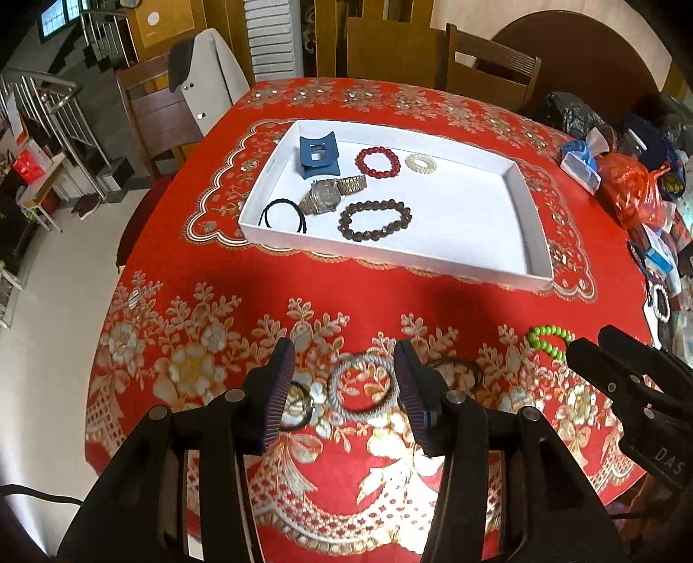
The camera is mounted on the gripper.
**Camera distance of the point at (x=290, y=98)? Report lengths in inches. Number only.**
17

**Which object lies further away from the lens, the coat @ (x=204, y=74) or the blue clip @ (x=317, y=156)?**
coat

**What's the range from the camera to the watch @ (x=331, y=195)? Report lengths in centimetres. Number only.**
28

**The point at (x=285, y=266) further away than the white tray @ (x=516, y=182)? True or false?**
False

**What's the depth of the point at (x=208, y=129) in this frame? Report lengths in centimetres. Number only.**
72

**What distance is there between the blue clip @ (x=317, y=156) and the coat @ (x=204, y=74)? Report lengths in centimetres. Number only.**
67

